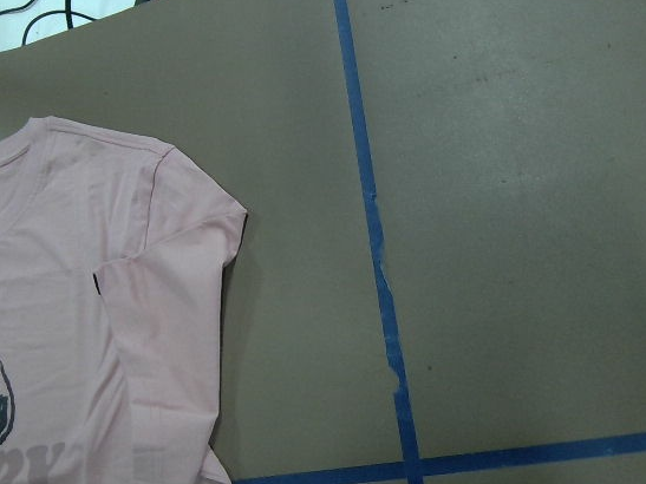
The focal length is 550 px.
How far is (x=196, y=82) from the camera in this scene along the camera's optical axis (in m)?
0.448

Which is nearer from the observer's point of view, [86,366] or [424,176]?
[424,176]

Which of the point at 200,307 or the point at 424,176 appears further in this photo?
the point at 200,307

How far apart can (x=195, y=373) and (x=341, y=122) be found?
208 millimetres

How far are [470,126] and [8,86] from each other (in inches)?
16.58

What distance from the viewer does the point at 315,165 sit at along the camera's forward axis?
39.9 cm

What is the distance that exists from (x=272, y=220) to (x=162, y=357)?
12.6 cm

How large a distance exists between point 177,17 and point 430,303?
0.325 meters

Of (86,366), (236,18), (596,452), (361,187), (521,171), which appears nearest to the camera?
(596,452)

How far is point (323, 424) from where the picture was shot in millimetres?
356

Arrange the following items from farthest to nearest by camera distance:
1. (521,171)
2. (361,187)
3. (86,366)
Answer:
(86,366), (361,187), (521,171)

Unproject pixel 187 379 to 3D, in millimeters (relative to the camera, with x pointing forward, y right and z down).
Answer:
(389, -95, 96)

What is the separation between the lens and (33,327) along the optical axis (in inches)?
17.45

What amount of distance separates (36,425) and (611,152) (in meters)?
0.451

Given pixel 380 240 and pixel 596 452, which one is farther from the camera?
pixel 380 240

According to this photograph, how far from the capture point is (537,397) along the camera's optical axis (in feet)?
1.056

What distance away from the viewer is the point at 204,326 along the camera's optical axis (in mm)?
395

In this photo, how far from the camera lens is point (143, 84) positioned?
464mm

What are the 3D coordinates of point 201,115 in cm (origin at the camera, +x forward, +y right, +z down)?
(44.0, -9.8, -10.2)

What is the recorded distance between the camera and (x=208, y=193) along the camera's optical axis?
0.420 metres

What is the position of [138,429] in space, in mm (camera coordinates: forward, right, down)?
(371, -123, 125)

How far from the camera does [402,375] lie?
0.348m

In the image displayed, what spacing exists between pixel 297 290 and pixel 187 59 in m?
0.222
